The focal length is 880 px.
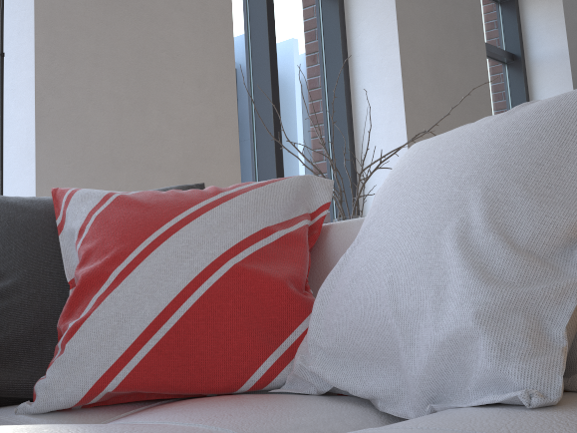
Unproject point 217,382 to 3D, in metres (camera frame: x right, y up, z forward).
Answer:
(-0.11, -0.25, 1.33)

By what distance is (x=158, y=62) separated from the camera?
11.1 feet

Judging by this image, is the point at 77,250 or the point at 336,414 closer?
the point at 336,414

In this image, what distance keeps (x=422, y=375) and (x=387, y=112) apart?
3.82m

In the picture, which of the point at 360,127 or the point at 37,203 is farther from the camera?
the point at 360,127

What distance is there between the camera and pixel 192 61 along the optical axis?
11.6ft

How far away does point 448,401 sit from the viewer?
1055 mm

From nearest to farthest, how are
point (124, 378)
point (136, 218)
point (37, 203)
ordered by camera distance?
1. point (124, 378)
2. point (136, 218)
3. point (37, 203)

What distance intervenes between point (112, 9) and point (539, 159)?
2463mm

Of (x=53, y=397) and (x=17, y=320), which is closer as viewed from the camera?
(x=53, y=397)

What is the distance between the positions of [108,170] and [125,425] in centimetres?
219

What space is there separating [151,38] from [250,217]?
208 centimetres

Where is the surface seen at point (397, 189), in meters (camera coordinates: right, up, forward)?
(0.15, 0.04, 1.24)

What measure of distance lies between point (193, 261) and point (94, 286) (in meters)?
0.16

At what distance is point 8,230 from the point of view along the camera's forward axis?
1.63 m

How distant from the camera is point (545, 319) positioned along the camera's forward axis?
0.98 m

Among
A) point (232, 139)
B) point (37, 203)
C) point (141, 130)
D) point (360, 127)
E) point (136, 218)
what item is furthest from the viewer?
point (360, 127)

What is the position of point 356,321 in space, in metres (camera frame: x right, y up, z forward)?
(0.09, -0.14, 1.19)

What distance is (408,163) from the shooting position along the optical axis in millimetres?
1279

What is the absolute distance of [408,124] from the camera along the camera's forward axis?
4725mm

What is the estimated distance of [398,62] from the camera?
4759mm

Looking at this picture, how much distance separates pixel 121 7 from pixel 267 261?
6.99ft

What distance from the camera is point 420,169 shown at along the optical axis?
122 centimetres
